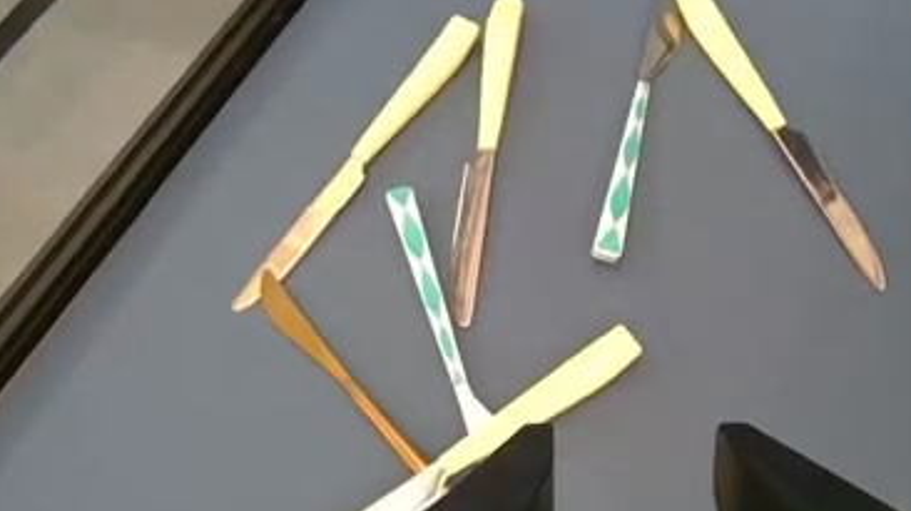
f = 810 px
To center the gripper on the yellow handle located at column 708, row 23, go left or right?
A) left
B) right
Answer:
B
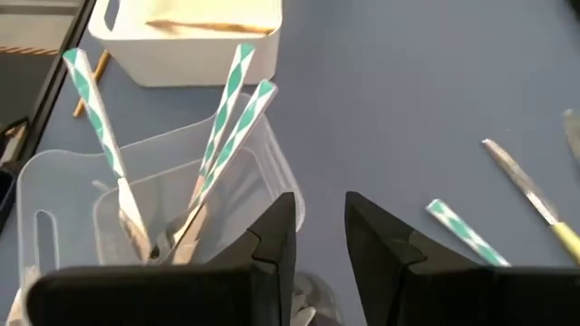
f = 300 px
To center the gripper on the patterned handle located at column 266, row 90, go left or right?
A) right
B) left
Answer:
B
